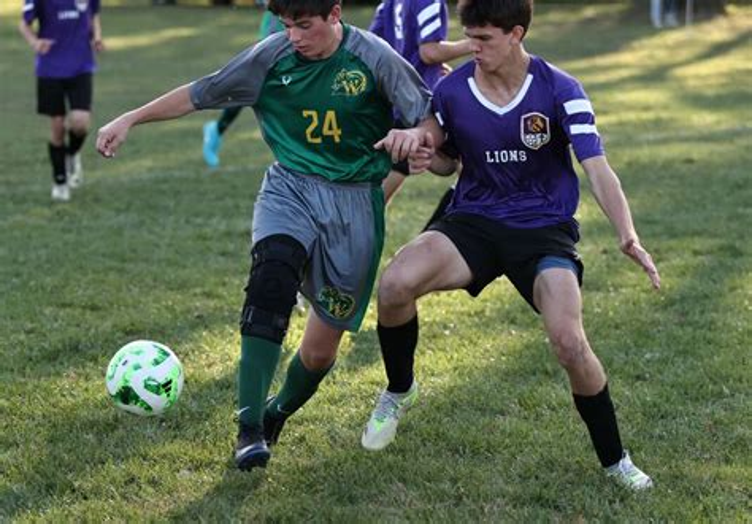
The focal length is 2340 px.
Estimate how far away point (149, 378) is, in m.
8.38
